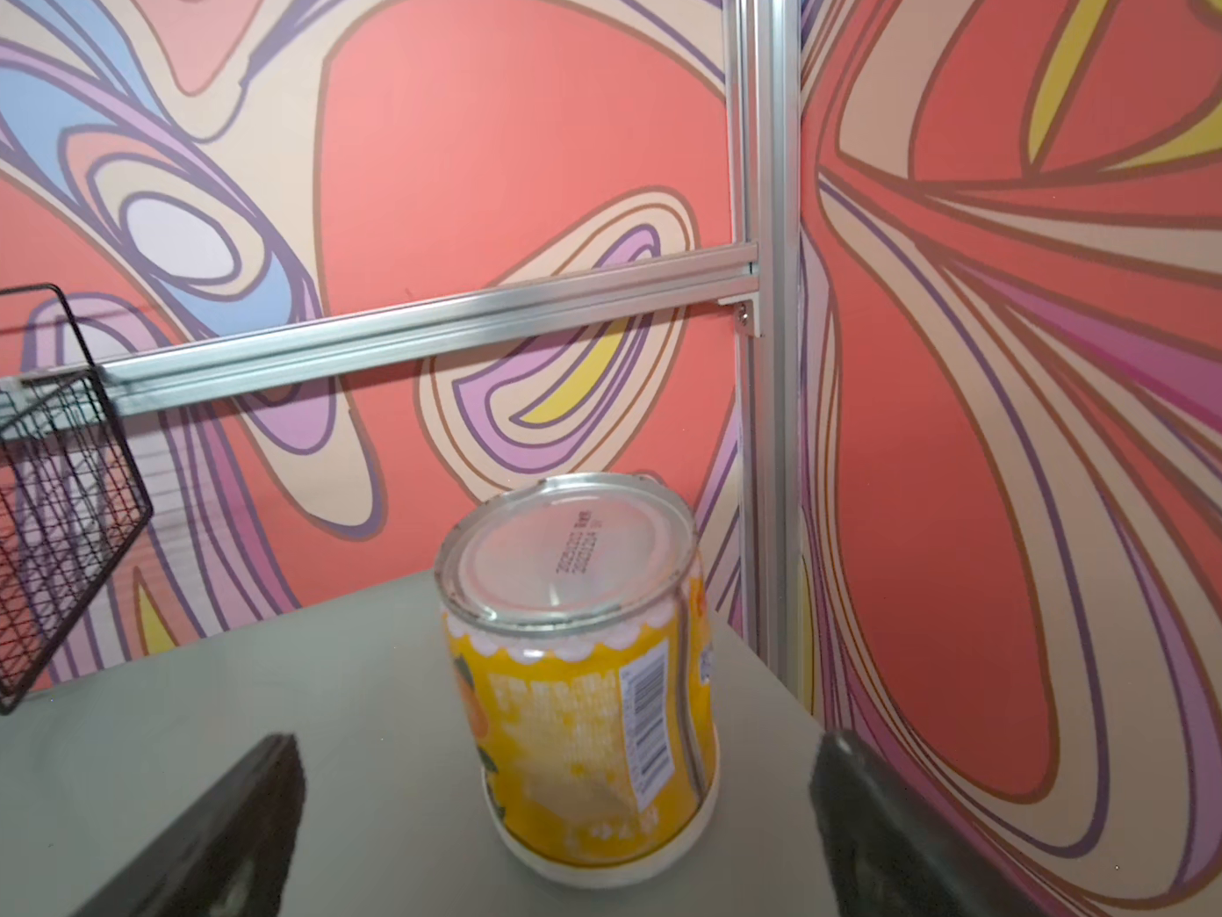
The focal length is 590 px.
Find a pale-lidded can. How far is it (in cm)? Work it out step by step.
Position in the image: (570, 568)
Edges: (463, 700), (711, 661)
Size in the image = sqrt((711 - 463)^2 + (700 - 661)^2) = 251 px
Physical size ≈ 5.8 cm
Distance from the camera = focal length * physical size / size in the image = 590 * 5.8 / 251 = 13.6 cm
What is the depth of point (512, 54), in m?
0.368
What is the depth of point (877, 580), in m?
0.386
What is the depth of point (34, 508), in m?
0.383
